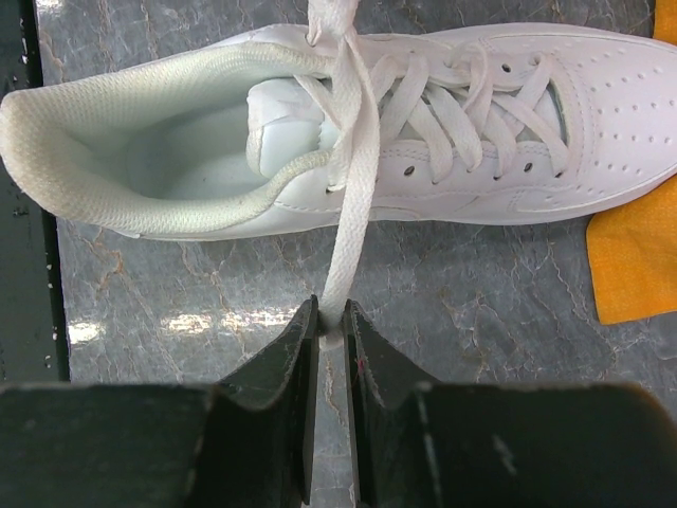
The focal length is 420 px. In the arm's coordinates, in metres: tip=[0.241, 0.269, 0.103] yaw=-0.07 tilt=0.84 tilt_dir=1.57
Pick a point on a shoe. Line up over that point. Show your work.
Shoe: pixel (278, 129)
Going straight down, the gripper lands at: (330, 312)
Gap right in the image: about -0.014 m
Gap up in the image: about 0.061 m
Image right, in the arm's axes = (cos(yaw), sin(yaw)) = (cos(-0.07), sin(-0.07)) = (0.998, -0.070)
Image up, in the arm's axes = (-sin(yaw), cos(yaw)) = (0.070, 0.998)
Move = gap right * image right + gap up * image up = -0.014 * (0.998, -0.070) + 0.061 * (0.070, 0.998) = (-0.010, 0.062) m
New position = tip + move = (0.241, 0.269) + (-0.010, 0.062) = (0.231, 0.331) m
Distance to move = sqrt((-0.010)^2 + 0.062^2) = 0.063 m
Already lined up (within 0.02 m)? 0.063 >= 0.02, so no
